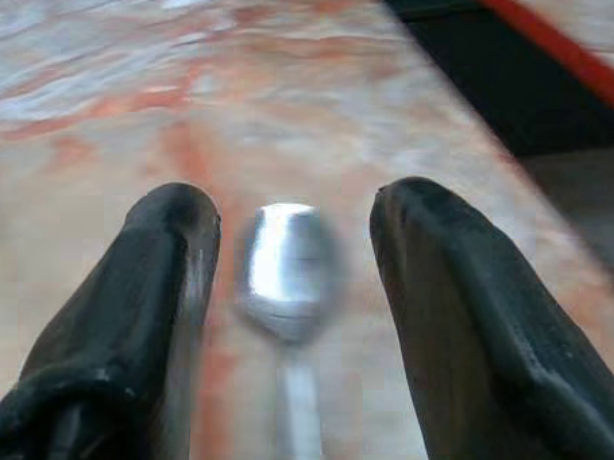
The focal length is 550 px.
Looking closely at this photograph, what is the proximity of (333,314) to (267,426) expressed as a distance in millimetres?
48

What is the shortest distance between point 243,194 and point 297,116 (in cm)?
8.6

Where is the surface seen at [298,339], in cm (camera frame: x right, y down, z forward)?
(-0.3, 3.7, 18.1)

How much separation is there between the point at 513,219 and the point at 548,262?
2.8 centimetres

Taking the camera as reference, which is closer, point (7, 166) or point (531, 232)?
point (531, 232)

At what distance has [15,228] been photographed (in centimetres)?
25.3

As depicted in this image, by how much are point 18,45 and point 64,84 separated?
0.149 m

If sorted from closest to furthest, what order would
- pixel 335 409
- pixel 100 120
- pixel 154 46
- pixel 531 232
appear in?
1. pixel 335 409
2. pixel 531 232
3. pixel 100 120
4. pixel 154 46

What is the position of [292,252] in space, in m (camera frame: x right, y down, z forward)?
(-0.006, 0.008, 0.190)

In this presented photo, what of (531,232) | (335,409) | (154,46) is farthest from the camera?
(154,46)

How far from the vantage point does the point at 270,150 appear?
29.2cm

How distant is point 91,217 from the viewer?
25.4 centimetres

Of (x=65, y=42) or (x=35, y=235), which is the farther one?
(x=65, y=42)

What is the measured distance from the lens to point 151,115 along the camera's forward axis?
345mm

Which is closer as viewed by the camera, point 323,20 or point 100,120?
point 100,120

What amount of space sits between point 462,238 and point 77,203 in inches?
9.30

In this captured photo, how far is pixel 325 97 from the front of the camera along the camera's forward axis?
34.2cm

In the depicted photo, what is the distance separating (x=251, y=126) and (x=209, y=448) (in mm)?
207

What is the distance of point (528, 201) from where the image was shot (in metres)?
0.238

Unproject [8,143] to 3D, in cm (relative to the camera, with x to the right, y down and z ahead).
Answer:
(-18.7, -5.4, 33.2)

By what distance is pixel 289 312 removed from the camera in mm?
183

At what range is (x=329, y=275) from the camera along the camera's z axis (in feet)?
0.628

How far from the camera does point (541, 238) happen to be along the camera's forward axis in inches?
8.61
